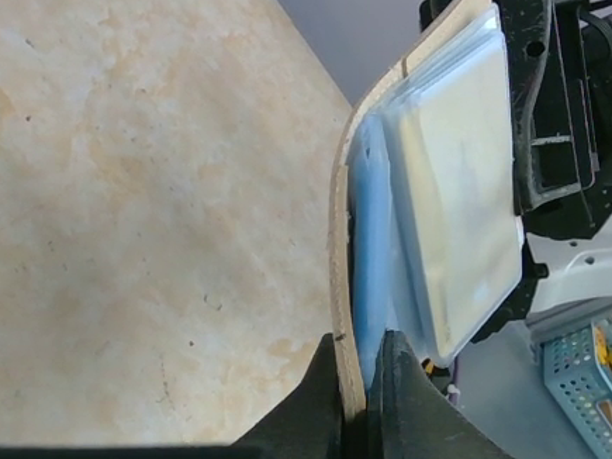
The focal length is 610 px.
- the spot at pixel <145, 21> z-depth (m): 0.512
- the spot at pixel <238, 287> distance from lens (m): 0.448
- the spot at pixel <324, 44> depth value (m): 0.784
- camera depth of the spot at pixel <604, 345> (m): 1.000
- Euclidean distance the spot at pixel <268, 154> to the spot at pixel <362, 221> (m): 0.434
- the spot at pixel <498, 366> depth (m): 0.733
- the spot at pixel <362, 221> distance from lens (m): 0.132
